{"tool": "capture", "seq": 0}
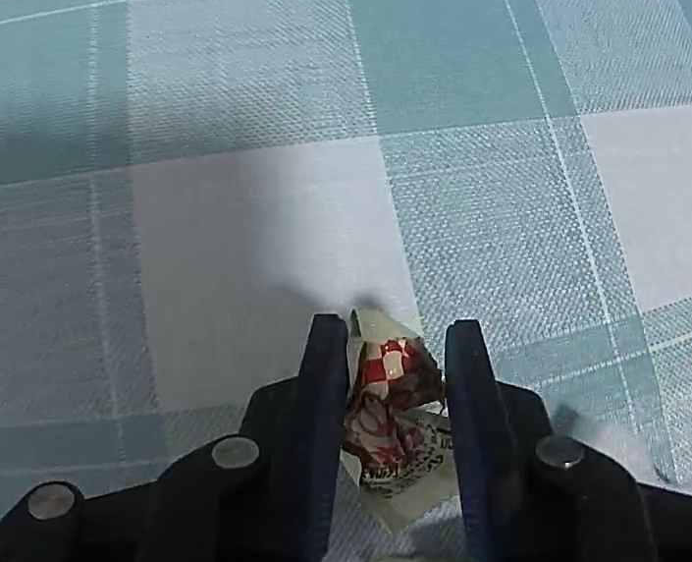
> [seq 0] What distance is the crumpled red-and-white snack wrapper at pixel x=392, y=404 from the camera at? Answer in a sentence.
I'd estimate 12.3 cm.
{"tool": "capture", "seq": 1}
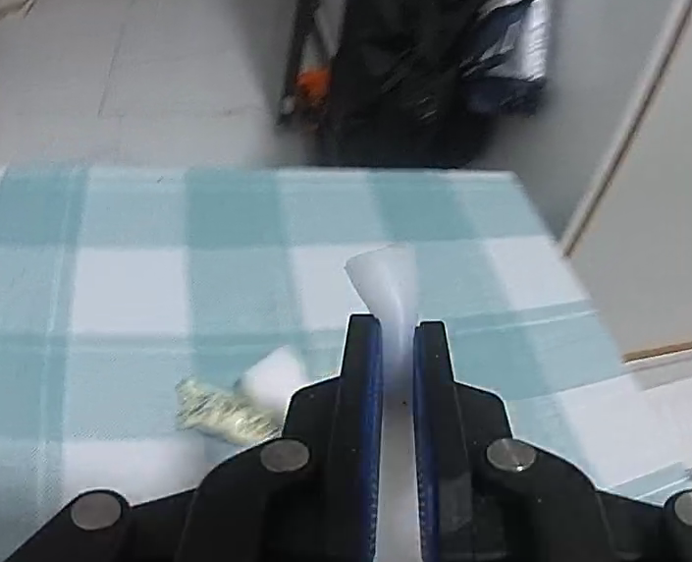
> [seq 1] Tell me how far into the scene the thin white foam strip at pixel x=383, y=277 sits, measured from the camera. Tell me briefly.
Estimated at 12.3 cm.
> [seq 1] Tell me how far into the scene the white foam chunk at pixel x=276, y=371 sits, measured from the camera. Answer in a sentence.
It's 32.4 cm away.
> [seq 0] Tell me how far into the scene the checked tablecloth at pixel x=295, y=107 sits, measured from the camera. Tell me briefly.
17.5 cm.
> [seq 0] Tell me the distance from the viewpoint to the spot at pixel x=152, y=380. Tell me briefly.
Maybe 15.3 cm.
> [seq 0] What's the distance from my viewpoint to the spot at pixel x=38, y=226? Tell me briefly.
15.7 cm.
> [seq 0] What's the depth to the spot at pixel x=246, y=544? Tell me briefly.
Roughly 6.9 cm.
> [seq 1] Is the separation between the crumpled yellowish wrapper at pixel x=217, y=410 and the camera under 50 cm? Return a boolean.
true
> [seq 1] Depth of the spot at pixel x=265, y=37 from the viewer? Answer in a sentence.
I'd estimate 155.2 cm.
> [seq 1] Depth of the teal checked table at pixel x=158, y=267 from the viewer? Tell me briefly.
Close to 38.2 cm.
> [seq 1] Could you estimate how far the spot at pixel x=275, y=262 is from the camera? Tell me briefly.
Estimated at 40.6 cm.
